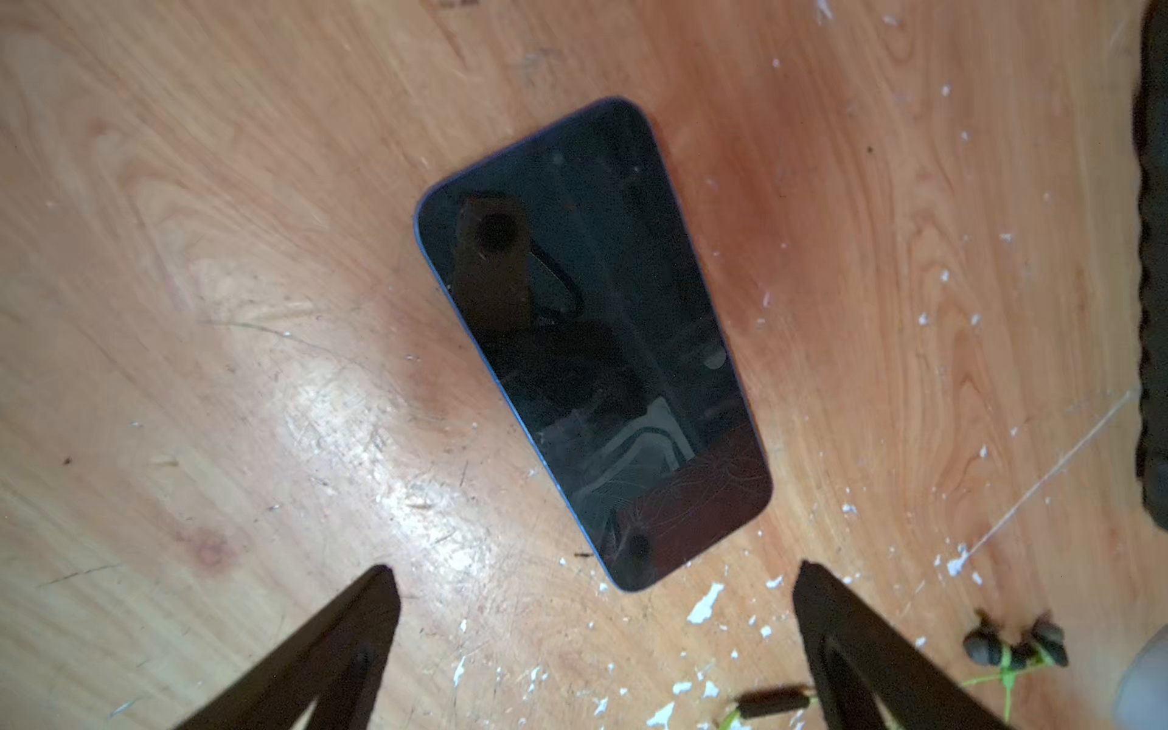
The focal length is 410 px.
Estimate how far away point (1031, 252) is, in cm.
17.2
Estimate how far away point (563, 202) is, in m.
0.120
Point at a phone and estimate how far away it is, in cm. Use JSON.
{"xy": [553, 239], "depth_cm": 12.1}
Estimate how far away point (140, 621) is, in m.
0.120
